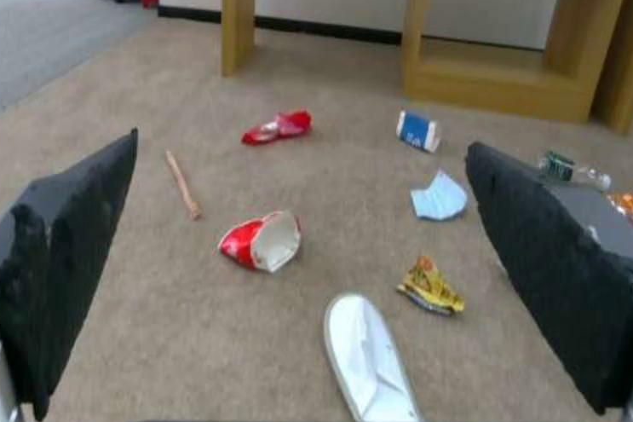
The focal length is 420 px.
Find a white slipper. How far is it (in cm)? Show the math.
Location: (363, 352)
Opposite edges: (336, 375), (397, 353)
Size in the image = √((397 - 336)² + (375 - 353)²) = 65 px
Physical size ≈ 10.1 cm
Distance = focal length × physical size / size in the image = 420 × 10.1 / 65 = 65.3 cm
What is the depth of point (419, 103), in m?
1.439
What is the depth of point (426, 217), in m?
0.933
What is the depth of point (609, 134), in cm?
132.8
